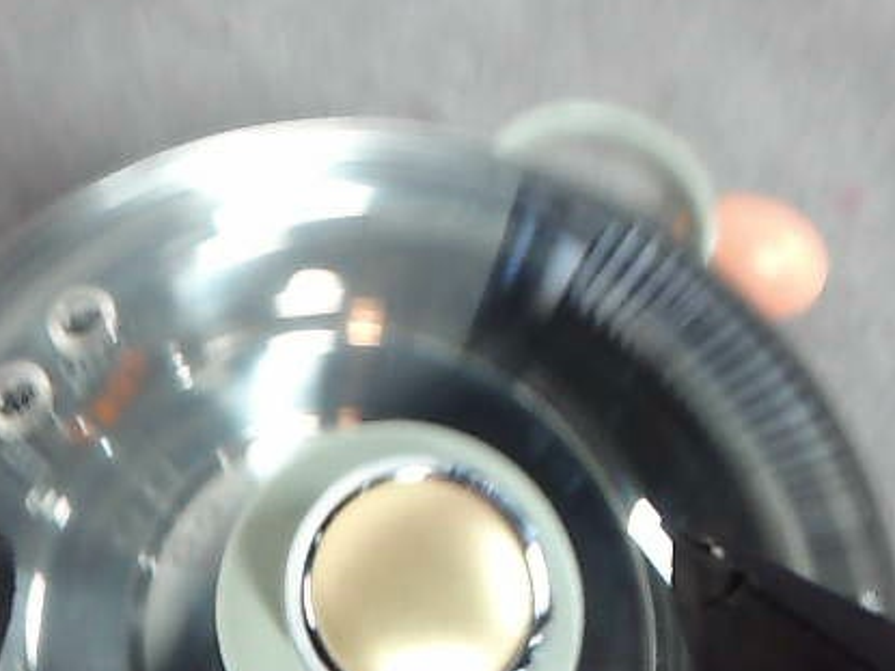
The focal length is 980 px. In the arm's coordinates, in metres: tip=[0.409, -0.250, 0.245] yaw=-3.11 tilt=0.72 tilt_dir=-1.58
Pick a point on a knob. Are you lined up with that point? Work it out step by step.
Knob: at (404, 605)
Where the gripper would land if lowered vertically: (335, 598)
Offset right in the picture ≈ 0.012 m
Offset up in the picture ≈ 0.000 m
Picture right, in the arm's axes = (cos(yaw), sin(yaw)) = (cos(-3.11), sin(-3.11)) = (-1.000, -0.032)
Picture up, in the arm's axes = (-sin(yaw), cos(yaw)) = (0.032, -1.000)
Move = offset right · picture right + offset up · picture up = 0.012 · (-1.000, -0.032) + 0.000 · (0.032, -1.000) = (-0.012, 0.000) m
New position = tip + move = (0.409, -0.250) + (-0.012, 0.000) = (0.397, -0.250) m
Length of the move = √((-0.012)² + 0.000²) = 0.012 m
Lined up (within 0.02 m)? 0.012 < 0.02, so yes
